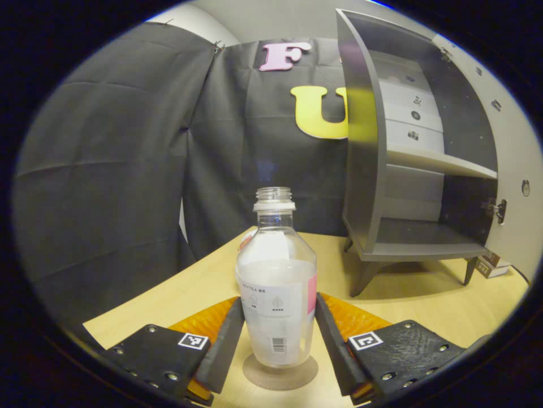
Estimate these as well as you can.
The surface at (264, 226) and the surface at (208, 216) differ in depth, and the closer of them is the surface at (264, 226).
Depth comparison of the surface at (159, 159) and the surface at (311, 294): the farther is the surface at (159, 159).
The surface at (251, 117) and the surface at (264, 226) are 78.8cm apart.
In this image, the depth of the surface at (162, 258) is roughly 66.5cm.
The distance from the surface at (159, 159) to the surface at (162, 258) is 49.2cm.
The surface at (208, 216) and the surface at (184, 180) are 24.7cm apart.
